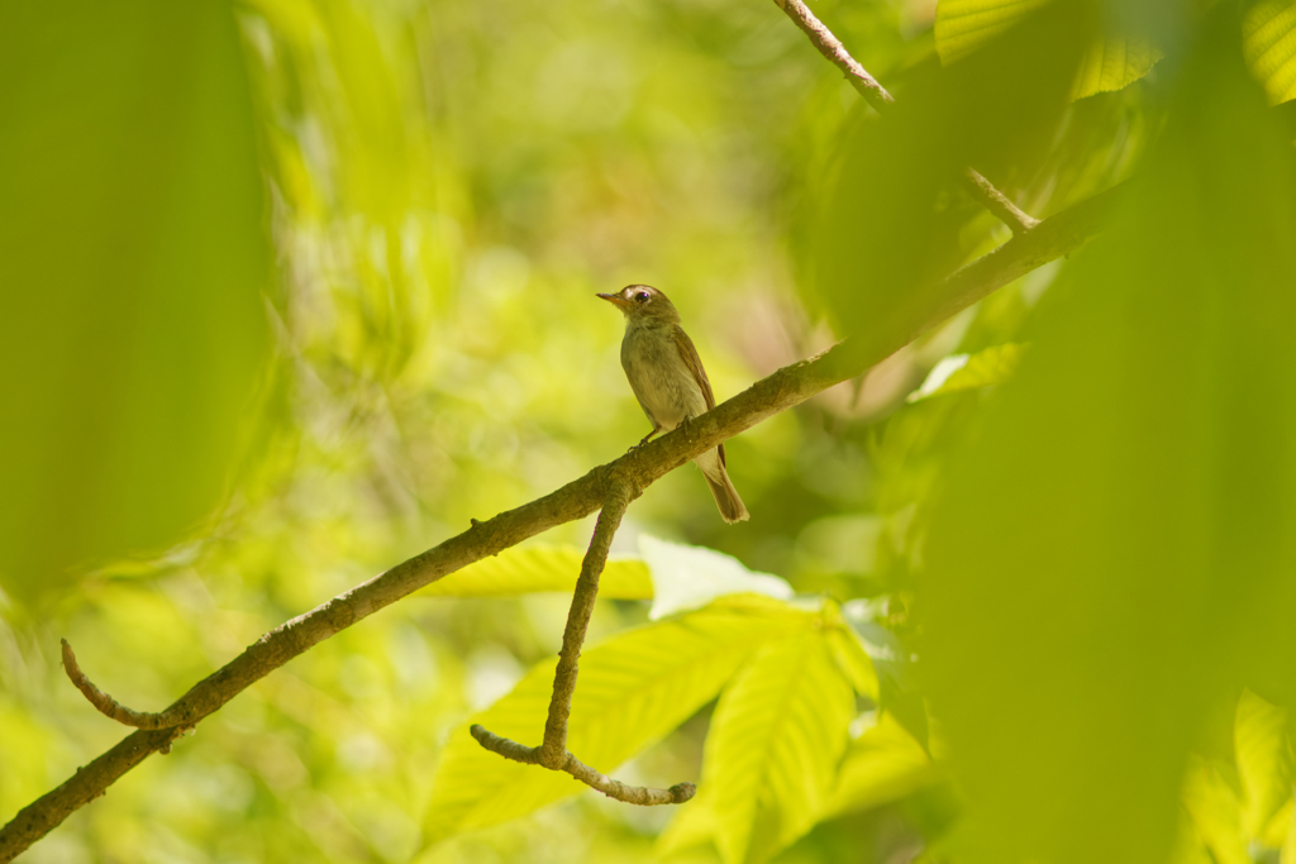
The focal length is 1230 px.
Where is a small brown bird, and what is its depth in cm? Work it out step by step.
Pixel: (671, 381)
Edge pixels: (628, 285), (734, 521)
Apparent span = √((734 − 628)² + (521 − 285)²) = 259 px
True span ≈ 12.0 cm
Depth = focal length × true span ÷ apparent span = 1230 × 12.0 ÷ 259 = 57.0 cm
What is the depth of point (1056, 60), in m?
0.186
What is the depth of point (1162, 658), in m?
0.177
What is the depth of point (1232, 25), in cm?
18.6
